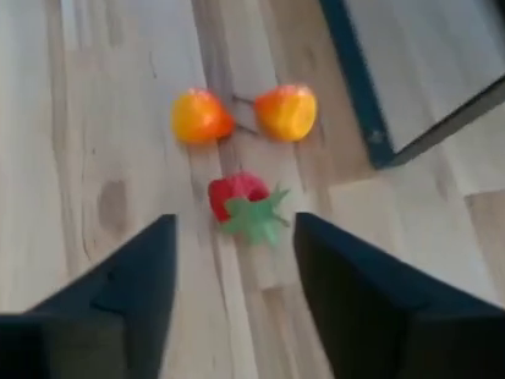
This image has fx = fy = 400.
If the end effector travels 0.2 m straight along where it's pointed, does it stop short of the red strawberry at [243, 203]? Return a boolean.

False

am I lined up on the red strawberry at [243, 203] to within 0.014 m
Return a boolean.

False

